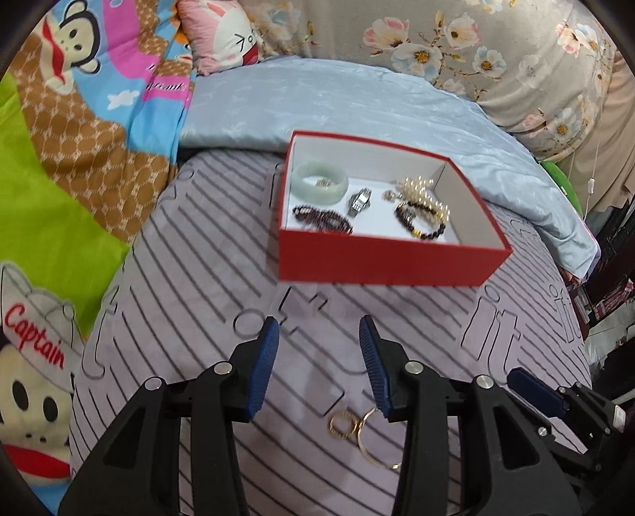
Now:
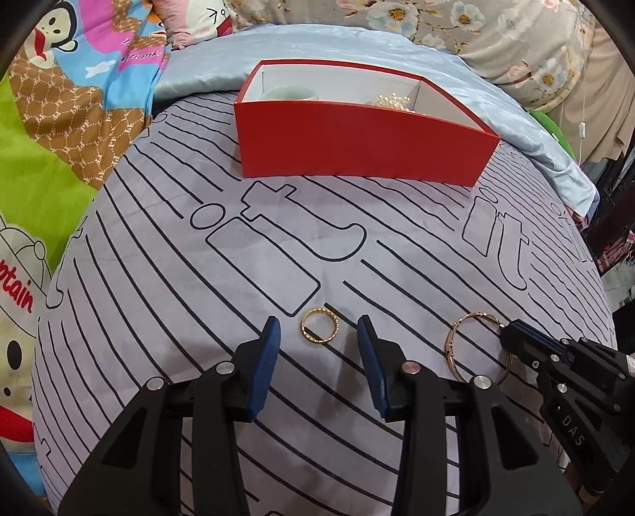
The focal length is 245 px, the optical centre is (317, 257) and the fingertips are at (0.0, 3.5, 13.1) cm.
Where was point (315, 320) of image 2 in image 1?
[339, 421]
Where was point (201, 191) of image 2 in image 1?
[240, 293]
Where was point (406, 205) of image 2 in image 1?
[419, 318]
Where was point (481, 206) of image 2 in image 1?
[483, 308]
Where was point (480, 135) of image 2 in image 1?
[494, 253]
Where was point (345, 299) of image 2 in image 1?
[361, 403]
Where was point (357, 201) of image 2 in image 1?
[378, 314]
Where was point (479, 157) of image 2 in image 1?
[490, 267]
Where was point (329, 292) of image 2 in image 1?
[351, 400]
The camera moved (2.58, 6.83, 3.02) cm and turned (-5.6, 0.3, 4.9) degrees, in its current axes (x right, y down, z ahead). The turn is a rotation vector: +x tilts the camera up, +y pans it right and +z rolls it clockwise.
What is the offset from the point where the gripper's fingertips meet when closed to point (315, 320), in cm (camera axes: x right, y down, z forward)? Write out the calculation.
Match in image 1: (339, 421)
Lens distortion: too large to triangulate
Depth by eye ~ 13.1 cm
Right of the camera = (x - centre x) * depth / focal length = (315 - 317) * 13.1 / 245 = -0.1 cm
Down from the camera = (y - centre y) * depth / focal length = (320 - 257) * 13.1 / 245 = 3.4 cm
Offset = (right, down, depth) - fingertips = (-0.1, 3.4, 13.1) - (0.0, 3.5, 13.1) = (-0.1, -0.1, 0.0) cm
Between the fingers? yes
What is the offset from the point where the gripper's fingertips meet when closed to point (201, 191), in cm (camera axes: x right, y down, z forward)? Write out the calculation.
Match in image 1: (240, 293)
Lens distortion: too large to triangulate
Depth by eye ~ 17.2 cm
Right of the camera ~ -9.1 cm
Down from the camera ~ -5.3 cm
Offset = (right, down, depth) - fingertips = (-9.1, -5.3, 17.2) - (0.0, 3.5, 13.1) = (-9.1, -8.8, 4.1) cm
Between the fingers? no
